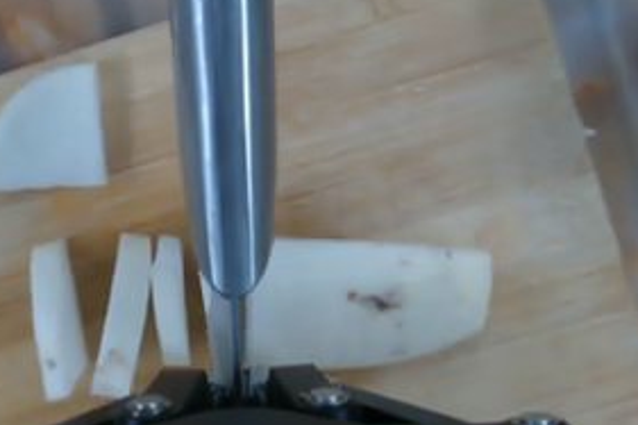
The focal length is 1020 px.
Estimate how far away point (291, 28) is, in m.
0.30
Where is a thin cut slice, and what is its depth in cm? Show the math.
Position in the image: (53, 285)
Edges: (43, 245), (70, 397)
Span in the image = sqrt((70 - 43)^2 + (397 - 245)^2) = 154 px
Real span ≈ 4.5 cm
Depth = focal length * real span / span in the image = 1020 * 4.5 / 154 = 29.8 cm
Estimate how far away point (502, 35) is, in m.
0.30
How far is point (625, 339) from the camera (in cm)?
30.2
